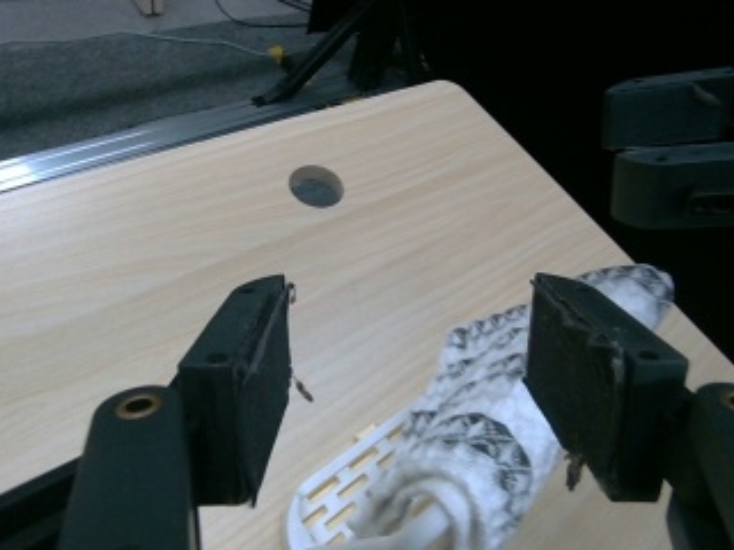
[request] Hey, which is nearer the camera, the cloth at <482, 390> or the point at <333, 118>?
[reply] I'd say the cloth at <482, 390>.
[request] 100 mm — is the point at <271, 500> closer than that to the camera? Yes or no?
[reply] No
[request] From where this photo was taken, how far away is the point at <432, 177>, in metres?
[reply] That's 0.487 m.
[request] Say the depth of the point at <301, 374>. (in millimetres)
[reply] I'd say 345 mm.
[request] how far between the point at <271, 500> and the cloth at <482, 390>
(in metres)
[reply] Looks like 0.192 m.
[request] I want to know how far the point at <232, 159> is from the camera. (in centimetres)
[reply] 43.3 cm.
